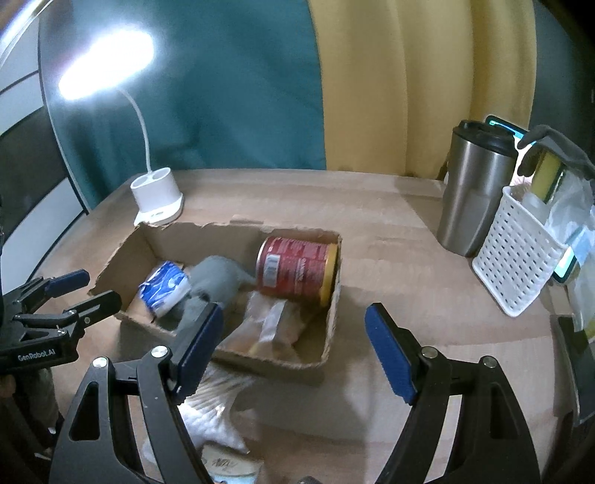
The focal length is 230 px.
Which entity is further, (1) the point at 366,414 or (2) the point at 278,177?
(2) the point at 278,177

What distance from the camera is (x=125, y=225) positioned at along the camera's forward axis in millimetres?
385

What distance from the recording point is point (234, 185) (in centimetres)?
44.4

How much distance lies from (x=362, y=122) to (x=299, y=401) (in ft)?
1.364

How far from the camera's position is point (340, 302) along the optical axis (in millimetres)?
231

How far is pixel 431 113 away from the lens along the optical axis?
0.311 metres

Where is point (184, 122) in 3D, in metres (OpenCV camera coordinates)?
(-0.250, -0.283, 0.430)

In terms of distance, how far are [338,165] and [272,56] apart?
10.01 inches

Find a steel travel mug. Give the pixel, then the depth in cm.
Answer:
(472, 194), 19.6 cm

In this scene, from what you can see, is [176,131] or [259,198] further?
[176,131]

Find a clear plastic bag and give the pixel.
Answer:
(268, 324)

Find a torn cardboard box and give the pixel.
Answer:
(316, 357)

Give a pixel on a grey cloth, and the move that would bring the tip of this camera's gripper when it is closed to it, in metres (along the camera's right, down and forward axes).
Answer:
(216, 279), offset (-0.076, -0.004, 0.083)

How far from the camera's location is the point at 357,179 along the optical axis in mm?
418

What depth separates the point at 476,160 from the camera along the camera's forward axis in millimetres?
171

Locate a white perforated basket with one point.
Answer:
[517,257]

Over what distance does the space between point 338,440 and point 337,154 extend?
0.447 m

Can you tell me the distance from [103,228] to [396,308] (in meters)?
0.579

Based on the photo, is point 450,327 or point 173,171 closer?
point 450,327

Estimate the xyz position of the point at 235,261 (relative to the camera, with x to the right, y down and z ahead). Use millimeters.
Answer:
(-65, 17, 254)

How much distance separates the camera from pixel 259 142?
44.1cm

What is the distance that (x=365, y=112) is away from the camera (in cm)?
33.6
